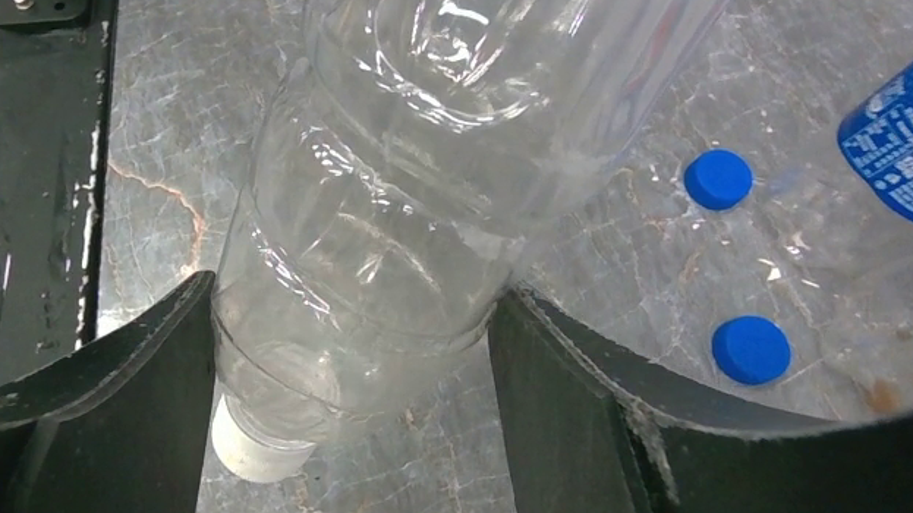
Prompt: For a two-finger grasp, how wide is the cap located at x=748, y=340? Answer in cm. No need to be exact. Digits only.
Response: 3

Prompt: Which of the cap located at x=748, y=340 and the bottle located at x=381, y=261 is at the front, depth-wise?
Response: bottle

